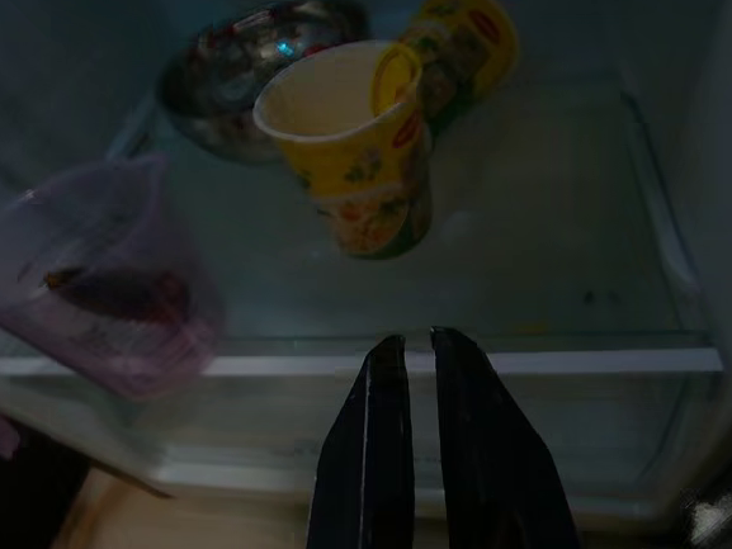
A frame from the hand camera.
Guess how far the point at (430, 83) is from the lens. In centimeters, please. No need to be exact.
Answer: Approx. 33 cm
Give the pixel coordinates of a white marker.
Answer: Not found
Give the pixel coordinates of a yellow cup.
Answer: (349, 151)
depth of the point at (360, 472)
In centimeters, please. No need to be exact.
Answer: Approx. 7 cm
